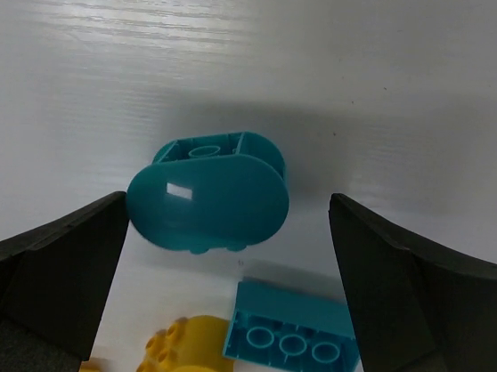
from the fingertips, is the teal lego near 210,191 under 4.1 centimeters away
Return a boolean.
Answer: True
